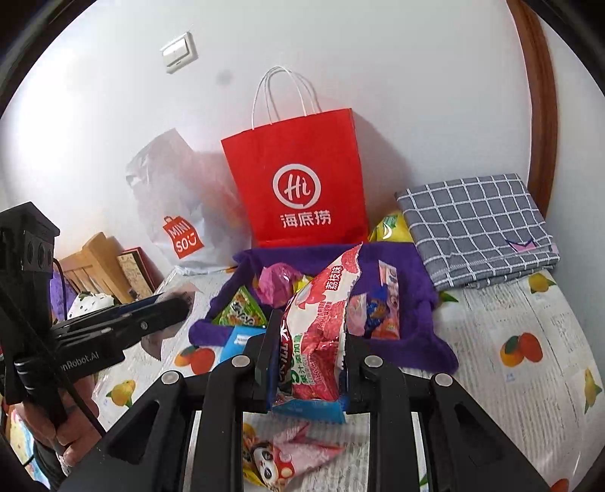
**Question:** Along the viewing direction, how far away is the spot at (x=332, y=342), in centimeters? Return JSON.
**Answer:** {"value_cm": 7.2}

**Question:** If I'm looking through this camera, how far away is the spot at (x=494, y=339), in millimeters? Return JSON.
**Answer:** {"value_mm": 227}

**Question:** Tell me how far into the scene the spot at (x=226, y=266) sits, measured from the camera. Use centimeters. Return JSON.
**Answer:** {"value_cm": 50.2}

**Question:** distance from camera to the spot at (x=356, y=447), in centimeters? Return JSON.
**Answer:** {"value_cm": 18.1}

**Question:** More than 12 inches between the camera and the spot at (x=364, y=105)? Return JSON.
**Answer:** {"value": true}

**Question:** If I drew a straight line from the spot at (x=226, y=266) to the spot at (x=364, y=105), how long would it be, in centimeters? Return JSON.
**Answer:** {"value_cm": 44.6}

